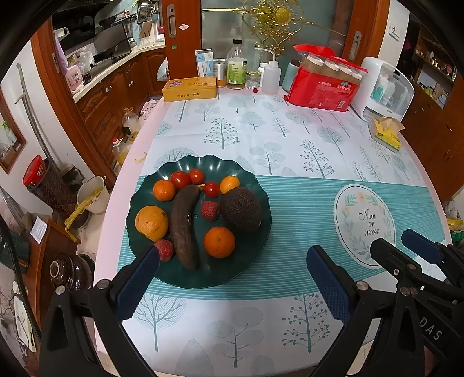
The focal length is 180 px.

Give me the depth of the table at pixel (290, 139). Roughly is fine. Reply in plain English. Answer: Roughly 42cm.
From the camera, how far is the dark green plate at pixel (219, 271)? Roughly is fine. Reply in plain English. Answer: Approximately 24cm.
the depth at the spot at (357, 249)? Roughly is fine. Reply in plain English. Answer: It's 27cm away.
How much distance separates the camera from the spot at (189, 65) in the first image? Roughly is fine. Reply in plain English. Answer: Somewhere near 55cm.
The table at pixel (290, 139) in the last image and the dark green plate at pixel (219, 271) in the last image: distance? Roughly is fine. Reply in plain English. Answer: 35cm
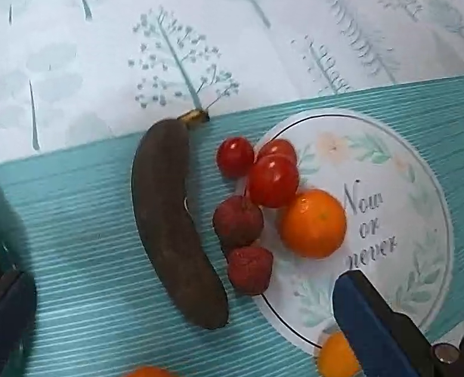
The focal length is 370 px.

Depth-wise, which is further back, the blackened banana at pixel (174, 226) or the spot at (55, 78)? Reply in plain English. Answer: The spot at (55, 78) sits farther back.
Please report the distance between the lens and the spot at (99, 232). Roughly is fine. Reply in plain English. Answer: The spot at (99, 232) sits about 23cm away.
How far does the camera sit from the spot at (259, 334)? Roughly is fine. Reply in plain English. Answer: Approximately 23cm.
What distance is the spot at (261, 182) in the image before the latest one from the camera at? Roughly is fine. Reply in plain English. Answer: I'd say 34cm.
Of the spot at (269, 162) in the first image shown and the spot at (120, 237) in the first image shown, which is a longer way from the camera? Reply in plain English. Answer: The spot at (269, 162) in the first image shown is more distant.
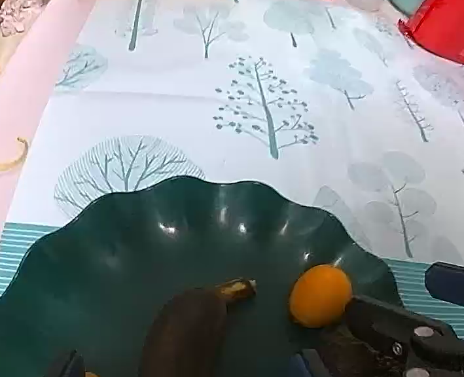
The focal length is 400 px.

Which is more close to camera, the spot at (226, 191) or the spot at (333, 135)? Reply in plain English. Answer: The spot at (226, 191) is closer.
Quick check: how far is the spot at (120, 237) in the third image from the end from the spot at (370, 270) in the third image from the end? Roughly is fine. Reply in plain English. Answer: Somewhere around 48cm.
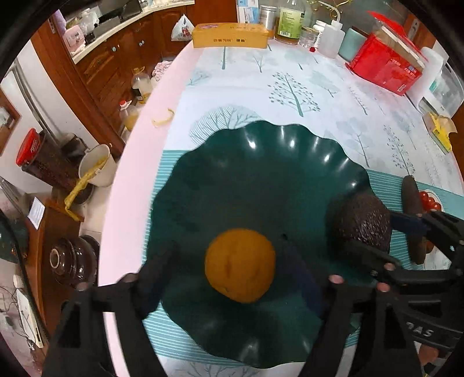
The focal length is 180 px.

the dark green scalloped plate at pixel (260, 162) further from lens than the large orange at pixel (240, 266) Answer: yes
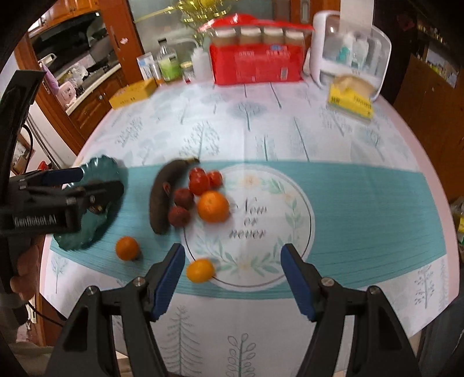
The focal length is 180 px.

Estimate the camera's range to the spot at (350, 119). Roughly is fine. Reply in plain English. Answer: 36cm.
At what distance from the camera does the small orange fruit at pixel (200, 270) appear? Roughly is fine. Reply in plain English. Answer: Looks like 20cm.
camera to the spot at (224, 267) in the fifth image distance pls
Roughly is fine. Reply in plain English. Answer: It's about 23cm away.
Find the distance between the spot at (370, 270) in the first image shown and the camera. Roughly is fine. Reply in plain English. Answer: Close to 25cm.
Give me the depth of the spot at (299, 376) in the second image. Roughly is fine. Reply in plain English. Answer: 22cm, roughly.
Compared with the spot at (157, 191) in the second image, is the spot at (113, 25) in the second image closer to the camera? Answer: no
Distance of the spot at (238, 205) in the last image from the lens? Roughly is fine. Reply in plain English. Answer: Its depth is about 27cm.
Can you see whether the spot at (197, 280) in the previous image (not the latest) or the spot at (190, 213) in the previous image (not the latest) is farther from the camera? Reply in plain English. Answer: The more distant is the spot at (190, 213) in the previous image (not the latest).
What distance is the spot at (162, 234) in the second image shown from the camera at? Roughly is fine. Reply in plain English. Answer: Approximately 21cm.
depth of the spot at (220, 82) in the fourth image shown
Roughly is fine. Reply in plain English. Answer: Roughly 25cm from the viewpoint.
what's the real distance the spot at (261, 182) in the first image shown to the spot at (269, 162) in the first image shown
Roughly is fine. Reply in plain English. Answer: It comes to 6cm.
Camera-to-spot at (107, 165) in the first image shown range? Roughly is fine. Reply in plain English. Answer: Close to 107cm.
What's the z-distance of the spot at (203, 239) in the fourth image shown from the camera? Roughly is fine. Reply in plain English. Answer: 15cm.
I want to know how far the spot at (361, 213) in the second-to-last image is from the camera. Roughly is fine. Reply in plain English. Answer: Around 12cm.
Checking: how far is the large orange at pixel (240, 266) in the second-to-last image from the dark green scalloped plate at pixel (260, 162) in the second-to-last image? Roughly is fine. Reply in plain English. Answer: I get 11cm.
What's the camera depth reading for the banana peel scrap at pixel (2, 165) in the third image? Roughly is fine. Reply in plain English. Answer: It's about 25cm away.
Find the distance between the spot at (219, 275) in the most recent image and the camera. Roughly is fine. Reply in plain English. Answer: 22cm.
